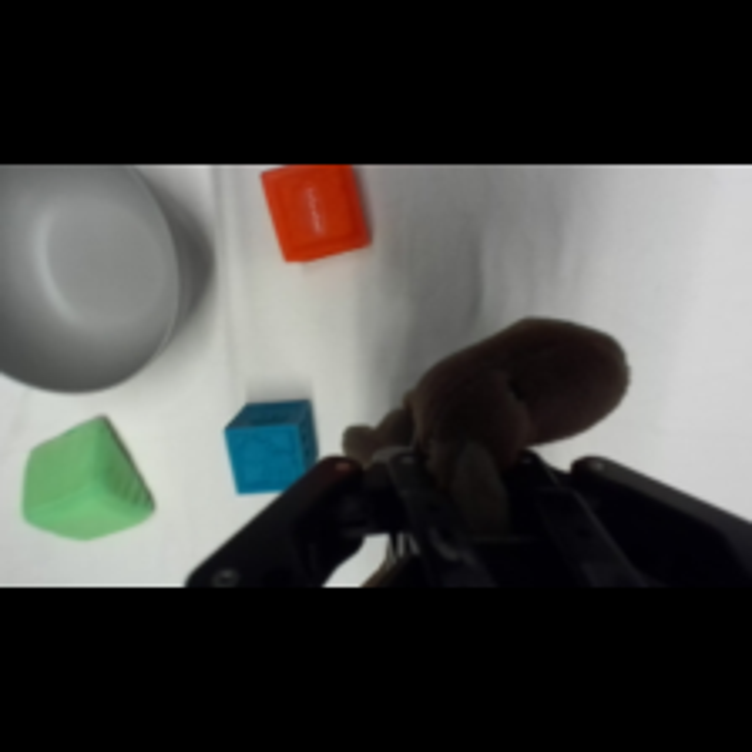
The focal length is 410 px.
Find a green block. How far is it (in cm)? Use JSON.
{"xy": [85, 481], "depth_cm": 32.4}
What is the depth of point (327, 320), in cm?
32.1
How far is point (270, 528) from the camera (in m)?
0.091
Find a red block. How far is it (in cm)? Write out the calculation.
Position in the image: (317, 209)
Edges: (274, 220), (362, 198)
Apparent size = √((362 − 274)² + (220 − 198)²) = 91 px
True size ≈ 5.6 cm
Distance = focal length × true size / apparent size = 410 × 5.6 / 91 = 25.2 cm
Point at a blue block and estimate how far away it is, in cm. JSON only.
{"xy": [270, 444], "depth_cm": 29.9}
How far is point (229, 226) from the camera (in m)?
0.304
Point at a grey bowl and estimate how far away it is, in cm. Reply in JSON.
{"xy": [75, 276], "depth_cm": 31.7}
